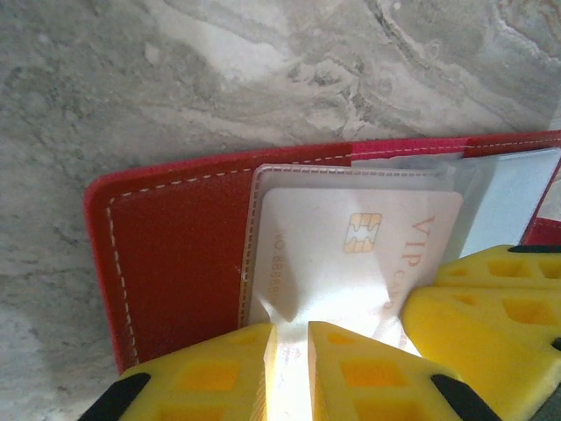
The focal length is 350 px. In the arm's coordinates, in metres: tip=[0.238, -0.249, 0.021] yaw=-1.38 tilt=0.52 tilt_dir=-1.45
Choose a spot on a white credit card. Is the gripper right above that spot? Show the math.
White credit card: pixel (344, 253)
Going straight down, the gripper lands at: (286, 336)
Gap right in the image ≈ 0.016 m
Gap up in the image ≈ 0.023 m
Image right, in the arm's axes = (cos(yaw), sin(yaw)) = (cos(-1.38), sin(-1.38)) = (0.190, -0.982)
Image up, in the arm's axes = (-sin(yaw), cos(yaw)) = (0.982, 0.190)
Move = gap right × image right + gap up × image up = 0.016 × (0.190, -0.982) + 0.023 × (0.982, 0.190) = (0.026, -0.011) m
Target = tip + move = (0.238, -0.249) + (0.026, -0.011) = (0.264, -0.260) m
Distance to move = √(0.026² + (-0.011)²) = 0.028 m
Lined up (within 0.02 m)? 0.028 ≥ 0.02, so no
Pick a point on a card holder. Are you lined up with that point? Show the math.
Card holder: pixel (166, 224)
Going straight down, the gripper lands at: (286, 336)
Gap right in the image ≈ -0.024 m
Gap up in the image ≈ 0.040 m
Image right, in the arm's axes = (cos(yaw), sin(yaw)) = (cos(-1.38), sin(-1.38)) = (0.190, -0.982)
Image up, in the arm's axes = (-sin(yaw), cos(yaw)) = (0.982, 0.190)
Move = gap right × image right + gap up × image up = -0.024 × (0.190, -0.982) + 0.040 × (0.982, 0.190) = (0.035, 0.031) m
Target = tip + move = (0.238, -0.249) + (0.035, 0.031) = (0.273, -0.218) m
Distance to move = √(0.035² + 0.031²) = 0.047 m
Lined up (within 0.02 m)? 0.047 ≥ 0.02, so no
